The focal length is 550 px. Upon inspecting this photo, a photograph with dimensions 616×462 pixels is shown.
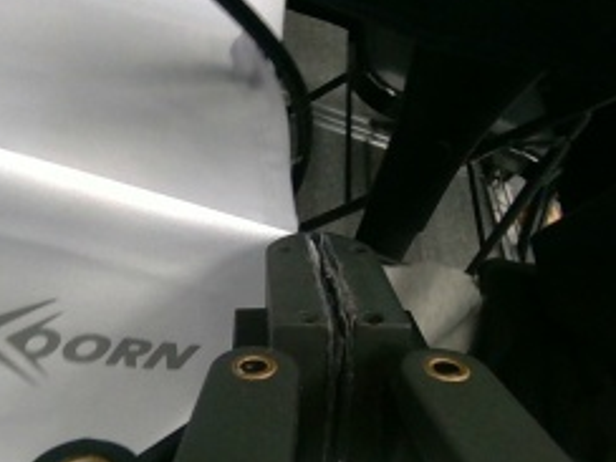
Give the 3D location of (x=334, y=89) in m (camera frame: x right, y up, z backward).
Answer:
(0.060, 0.331, -1.302)

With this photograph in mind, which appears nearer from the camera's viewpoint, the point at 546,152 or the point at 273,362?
the point at 273,362

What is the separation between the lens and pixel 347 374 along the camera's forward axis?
8.2cm

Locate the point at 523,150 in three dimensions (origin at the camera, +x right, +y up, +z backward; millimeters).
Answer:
(342, 128, -903)

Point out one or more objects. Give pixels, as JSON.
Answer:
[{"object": "grey printed logo", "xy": [26, 344]}]

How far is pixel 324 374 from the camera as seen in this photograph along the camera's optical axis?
0.082m

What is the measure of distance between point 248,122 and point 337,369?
203mm

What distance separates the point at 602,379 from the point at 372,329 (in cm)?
22.5

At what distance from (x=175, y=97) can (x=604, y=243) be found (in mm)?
237

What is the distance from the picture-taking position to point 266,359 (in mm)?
73

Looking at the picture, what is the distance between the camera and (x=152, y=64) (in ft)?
0.872

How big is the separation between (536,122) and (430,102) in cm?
46.5

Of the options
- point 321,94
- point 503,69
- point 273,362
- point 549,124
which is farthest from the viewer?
point 321,94

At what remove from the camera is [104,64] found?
252mm

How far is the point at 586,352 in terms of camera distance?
10.80 inches

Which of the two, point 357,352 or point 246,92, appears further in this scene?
point 246,92

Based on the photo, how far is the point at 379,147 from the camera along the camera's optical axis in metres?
1.408

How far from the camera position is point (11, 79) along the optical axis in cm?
22.3
